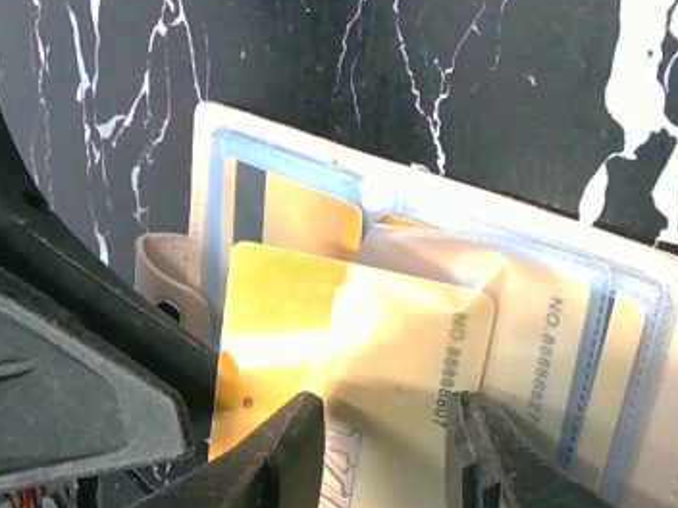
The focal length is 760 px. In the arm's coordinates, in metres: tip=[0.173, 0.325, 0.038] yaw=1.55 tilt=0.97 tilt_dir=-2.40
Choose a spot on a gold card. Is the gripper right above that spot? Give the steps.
Gold card: pixel (382, 343)
Spot straight below the gripper: (398, 401)
Offset right in the picture ≈ -0.003 m
Offset up in the picture ≈ 0.011 m
Picture right, in the arm's axes = (cos(yaw), sin(yaw)) = (cos(1.55), sin(1.55)) = (0.021, 1.000)
Picture up, in the arm's axes = (-sin(yaw), cos(yaw)) = (-1.000, 0.021)
Move = offset right × picture right + offset up × picture up = -0.003 × (0.021, 1.000) + 0.011 × (-1.000, 0.021) = (-0.011, -0.003) m
Goal = tip + move = (0.173, 0.325) + (-0.011, -0.003) = (0.162, 0.322) m
Length of the move = √((-0.011)² + (-0.003)²) = 0.011 m
Lined up (within 0.02 m)? 0.011 < 0.02, so yes
